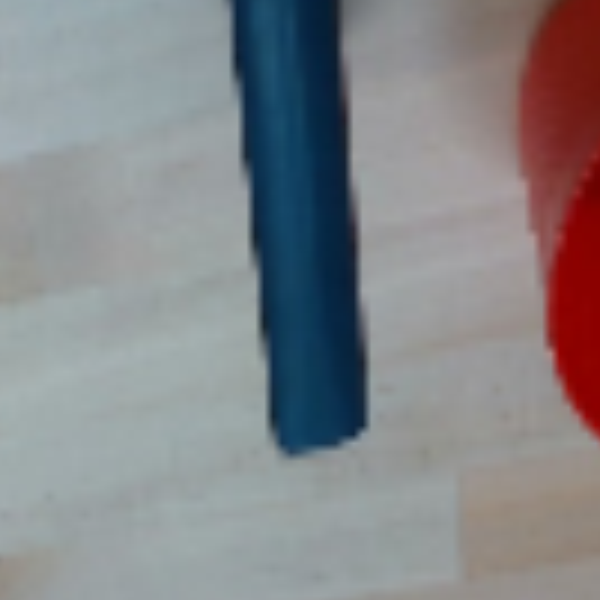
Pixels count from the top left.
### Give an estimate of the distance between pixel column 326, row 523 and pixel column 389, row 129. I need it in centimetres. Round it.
11 cm

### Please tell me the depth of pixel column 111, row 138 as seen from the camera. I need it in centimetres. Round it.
33 cm

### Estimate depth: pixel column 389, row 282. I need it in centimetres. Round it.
35 cm

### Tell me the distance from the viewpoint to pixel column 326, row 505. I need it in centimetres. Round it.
38 cm

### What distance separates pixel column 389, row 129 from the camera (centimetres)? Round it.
33 cm

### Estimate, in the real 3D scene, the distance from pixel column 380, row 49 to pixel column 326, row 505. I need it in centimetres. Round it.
12 cm

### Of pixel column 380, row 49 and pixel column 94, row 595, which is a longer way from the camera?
pixel column 94, row 595

